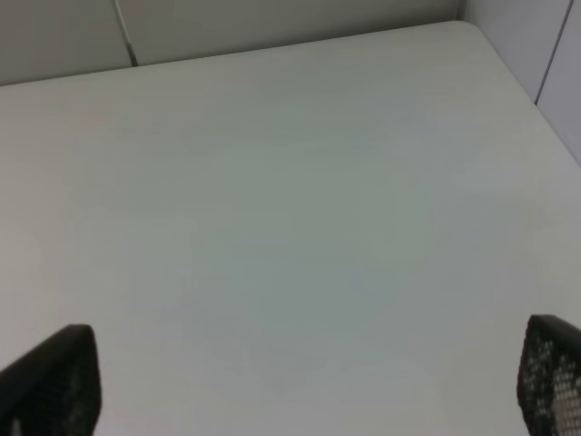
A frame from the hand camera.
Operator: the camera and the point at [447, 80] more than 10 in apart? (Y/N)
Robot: Y
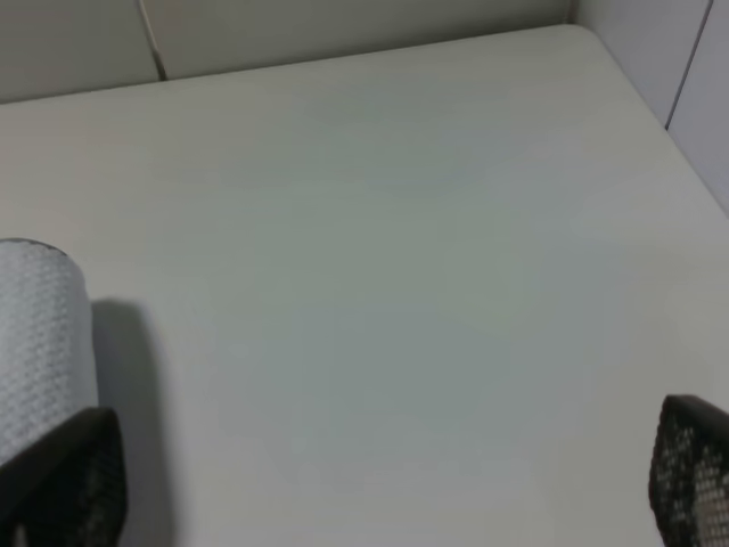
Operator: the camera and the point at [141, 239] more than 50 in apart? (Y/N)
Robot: N
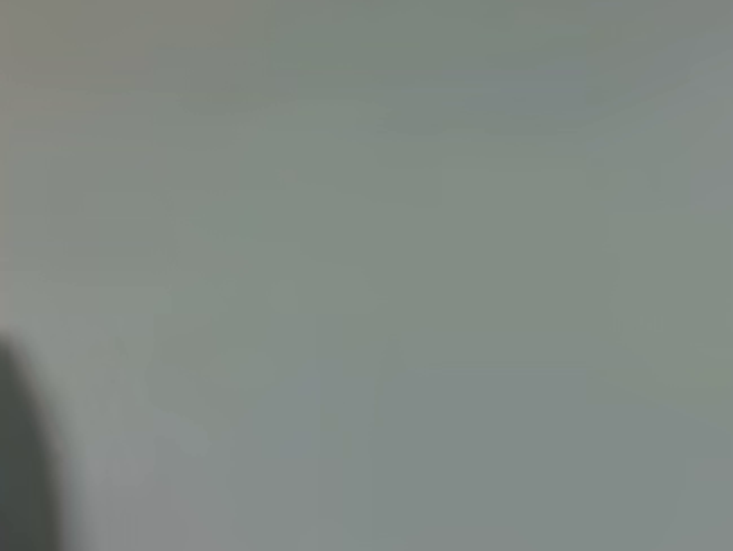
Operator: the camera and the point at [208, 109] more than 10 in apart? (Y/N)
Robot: Y
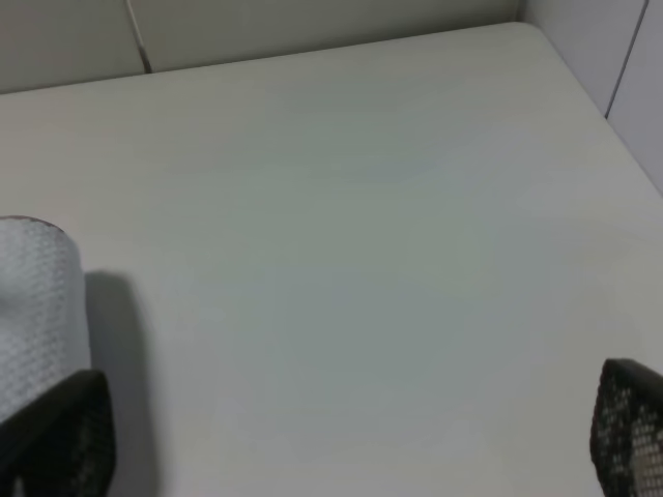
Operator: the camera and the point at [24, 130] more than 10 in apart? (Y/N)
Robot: Y
